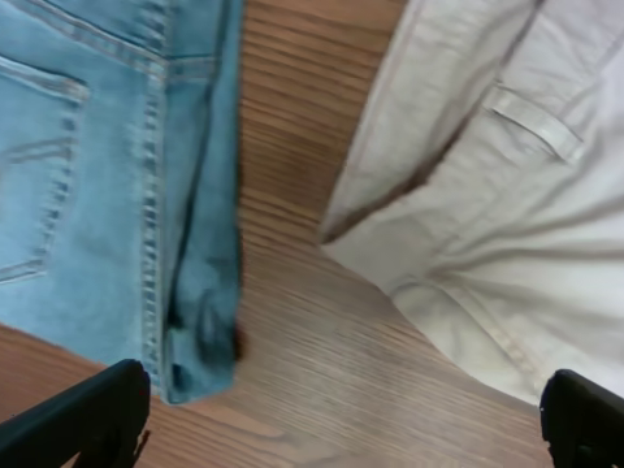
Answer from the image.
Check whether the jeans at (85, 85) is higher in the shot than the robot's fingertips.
yes
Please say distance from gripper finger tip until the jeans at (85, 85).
roughly 0.216 metres
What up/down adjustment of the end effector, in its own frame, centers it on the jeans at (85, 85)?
up by 0.046 metres
